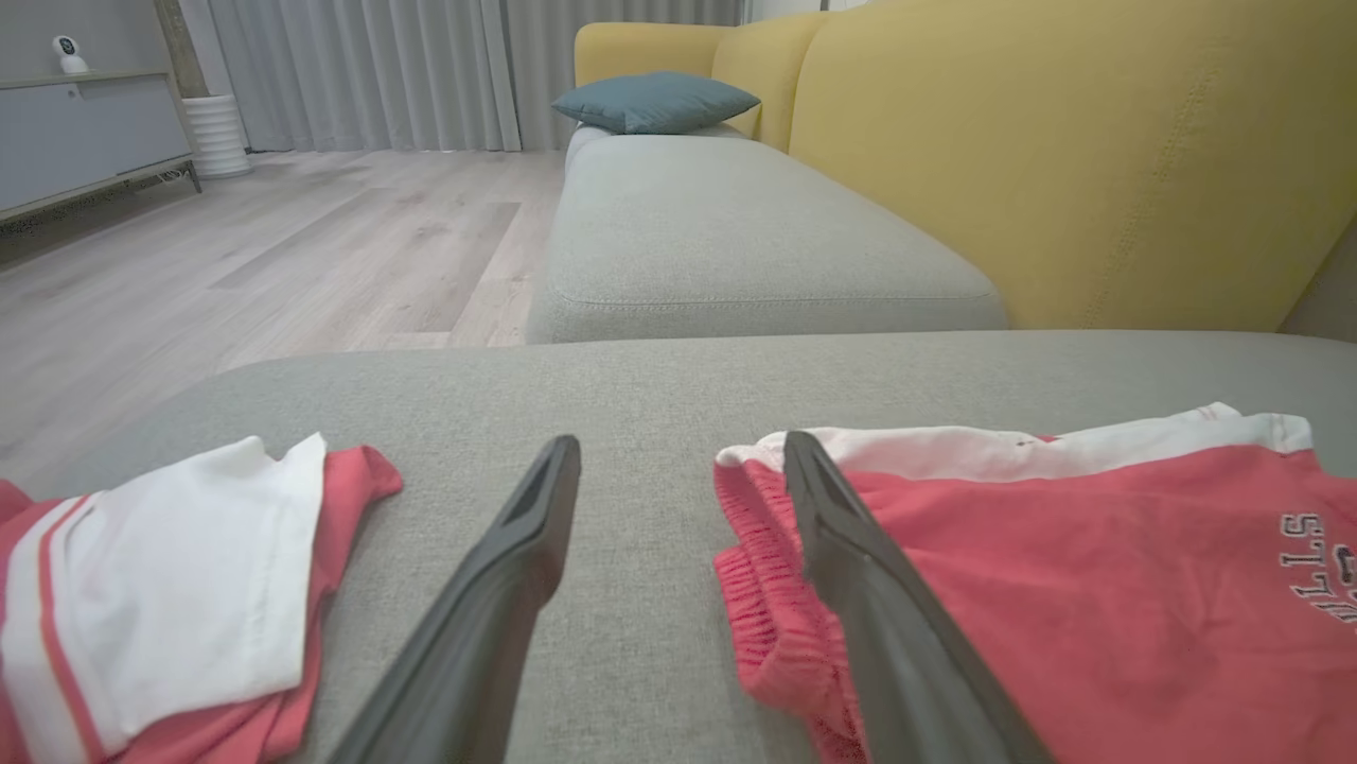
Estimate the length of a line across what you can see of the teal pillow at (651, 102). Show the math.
Actual span ≈ 64.8 cm
Edges: (554, 102), (759, 102)
Span in the image = 759 − 554 = 205 px
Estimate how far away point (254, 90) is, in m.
2.967
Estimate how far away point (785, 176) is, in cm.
96.2
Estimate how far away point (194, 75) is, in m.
2.339
